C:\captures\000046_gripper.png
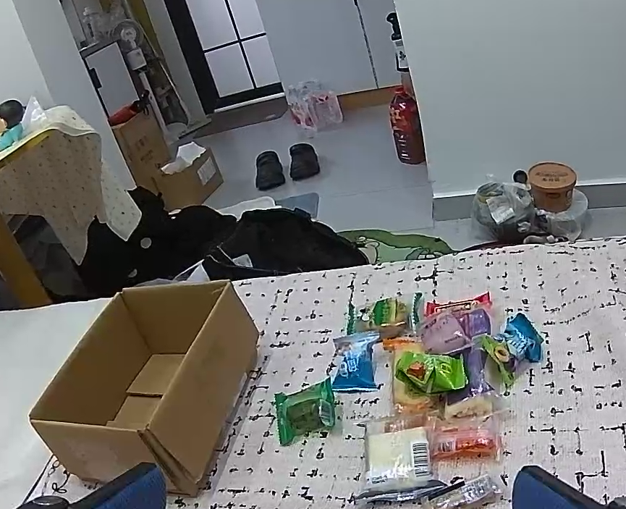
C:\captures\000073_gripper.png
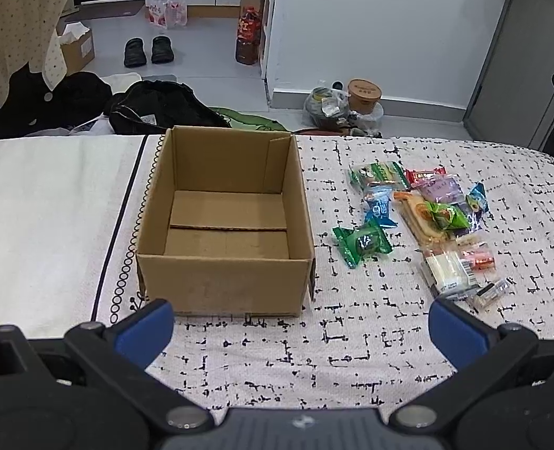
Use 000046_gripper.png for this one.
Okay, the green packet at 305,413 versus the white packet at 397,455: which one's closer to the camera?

The white packet.

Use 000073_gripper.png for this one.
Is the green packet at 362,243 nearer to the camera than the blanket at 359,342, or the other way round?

The blanket.

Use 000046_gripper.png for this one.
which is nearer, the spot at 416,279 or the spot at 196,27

The spot at 416,279.

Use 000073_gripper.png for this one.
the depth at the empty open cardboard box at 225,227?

About 0.48 metres.

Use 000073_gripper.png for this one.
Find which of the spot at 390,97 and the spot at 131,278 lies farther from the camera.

The spot at 390,97.

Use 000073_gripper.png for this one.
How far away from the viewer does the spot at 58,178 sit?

About 0.51 metres.

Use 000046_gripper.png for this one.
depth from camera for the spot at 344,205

About 1.86 metres.

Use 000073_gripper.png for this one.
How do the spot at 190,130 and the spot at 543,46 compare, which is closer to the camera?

The spot at 190,130.

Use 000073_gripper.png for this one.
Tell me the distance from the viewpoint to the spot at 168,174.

About 0.46 metres.

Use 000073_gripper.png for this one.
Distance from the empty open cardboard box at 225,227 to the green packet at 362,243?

About 0.17 metres.

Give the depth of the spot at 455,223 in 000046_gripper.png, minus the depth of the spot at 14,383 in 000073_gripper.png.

1.53 metres.

